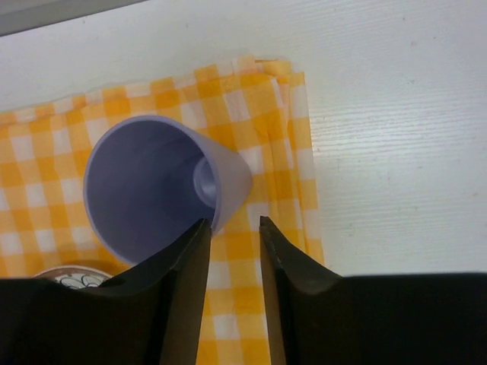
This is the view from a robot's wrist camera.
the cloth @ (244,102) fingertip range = 0.139 m
